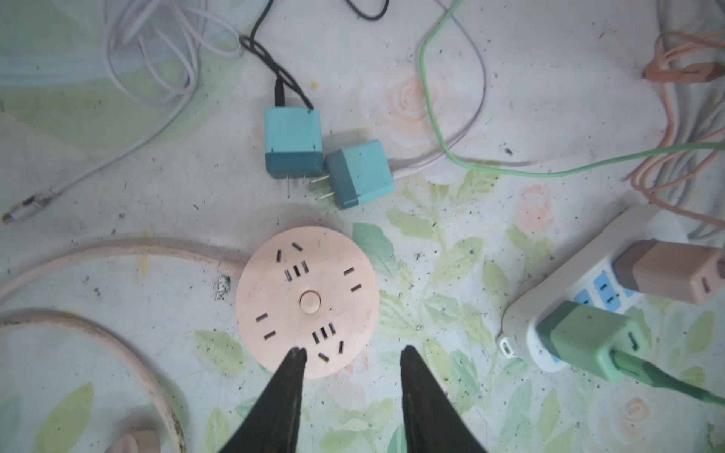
Operator: is a 8cm opening between the fingers too small for the white-cabled teal plug at (359, 174)? Format: JSON
Robot: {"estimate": false}
Operator: So in this shot, is the black-cabled teal plug at (293, 140) right or left of the white power strip? Format: JSON
Robot: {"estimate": "left"}
Operator: Considering only the vertical axis of the image, is the green adapter down or up from the black-cabled teal plug at (293, 140)? Format: JSON
Robot: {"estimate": "down"}
